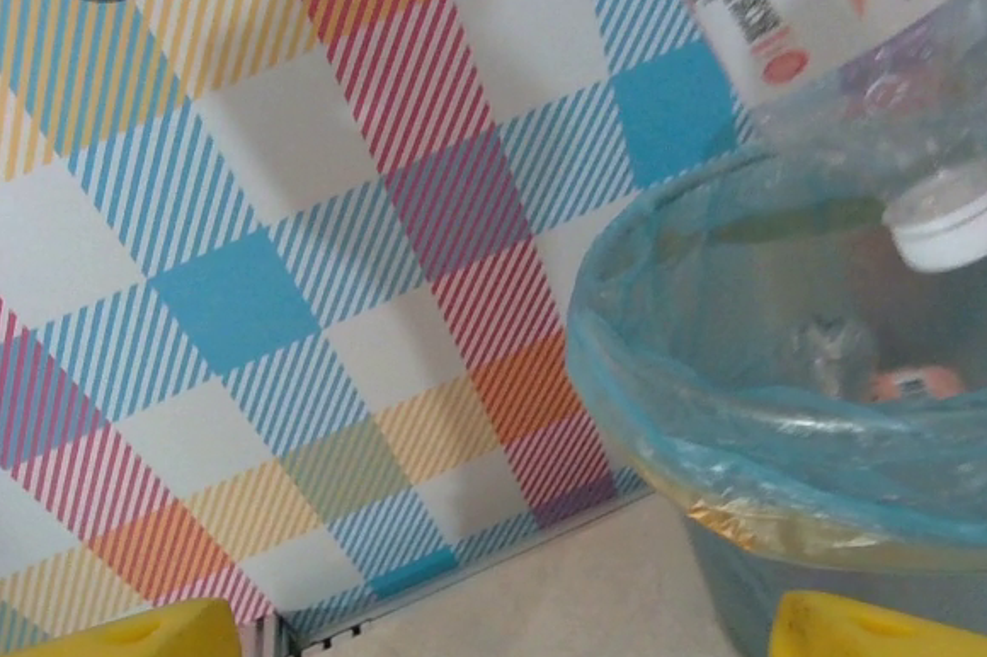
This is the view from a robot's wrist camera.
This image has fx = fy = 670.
How far off are the gripper fingertips from the blue-lined bin at column 756, row 446? Measure in cm. Approximately 19.4 cm.
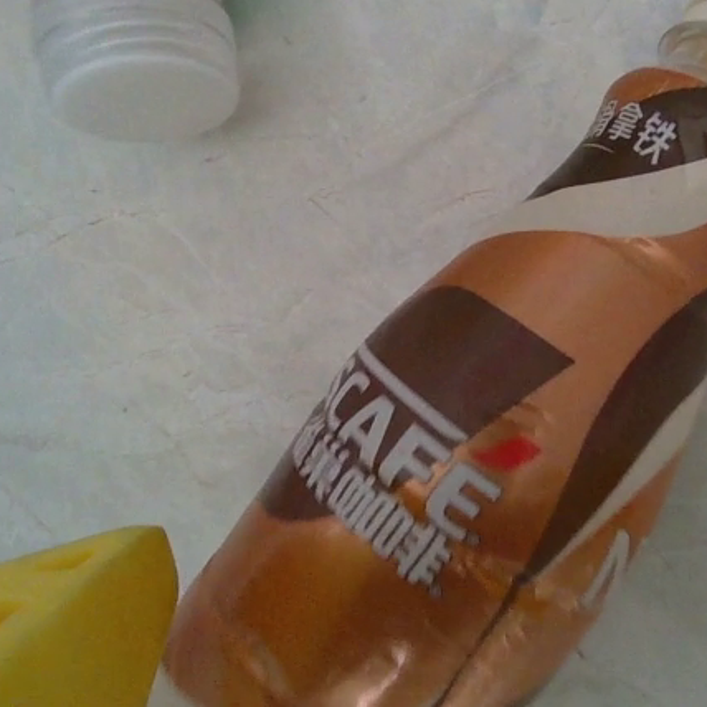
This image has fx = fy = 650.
How far off are the gripper fingertips from the coffee bottle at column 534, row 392? Measure in cm. Approximately 2.7 cm.
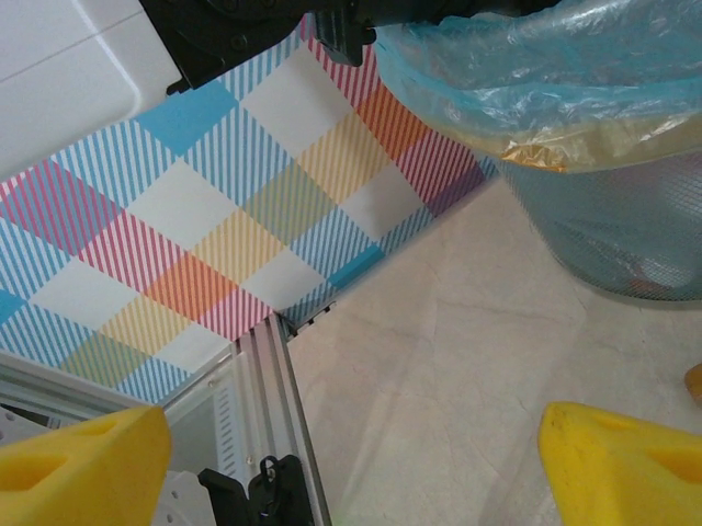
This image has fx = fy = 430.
How far off are the gripper fingertips from the bin at column 614, row 219? Measure in cm. Approximately 25.5 cm.
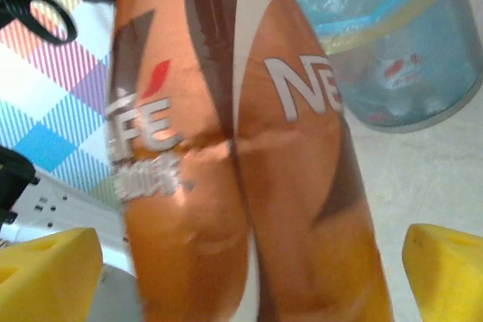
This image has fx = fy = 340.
How far off are the gripper fingertips from the bin at column 431, row 80? Measure in cm. Approximately 42.8 cm.
